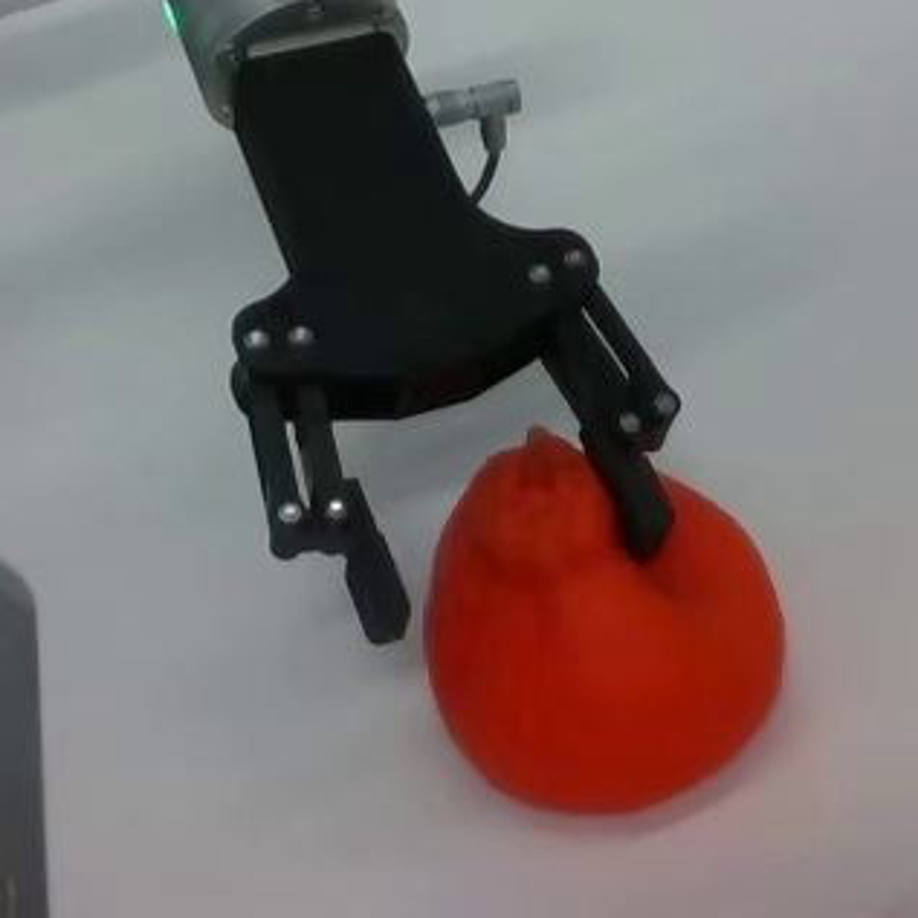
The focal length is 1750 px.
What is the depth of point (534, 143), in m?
0.66
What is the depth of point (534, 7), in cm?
74.8
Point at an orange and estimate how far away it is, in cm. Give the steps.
Pixel: (603, 641)
Edges: (433, 578), (771, 707)
Span in the image = √((771 - 433)² + (707 - 578)²) = 362 px
Real span ≈ 8.0 cm
Distance = focal length × real span / span in the image = 1750 × 8.0 / 362 = 38.7 cm
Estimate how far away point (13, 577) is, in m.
0.52
